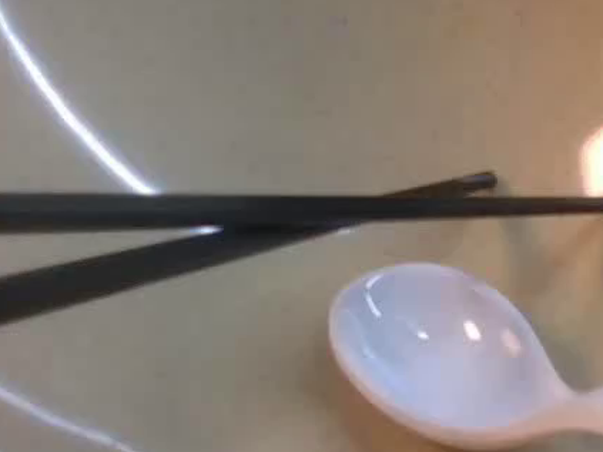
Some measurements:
Q1. distance camera the spot at pixel 425,352
Use inches. Digits only.
A1. 10.3

Q2. What depth does the camera see the spot at pixel 578,207 at, in inches? Digits only.
A2. 10.7

Q3. Let me know the depth of the spot at pixel 53,19. Use inches. Digits only.
A3. 11.7

Q4. Find the depth of the spot at pixel 412,177. Use inches. Digits only.
A4. 11.6

Q5. Camera distance of the spot at pixel 106,129, in inches? Digits only.
A5. 11.7

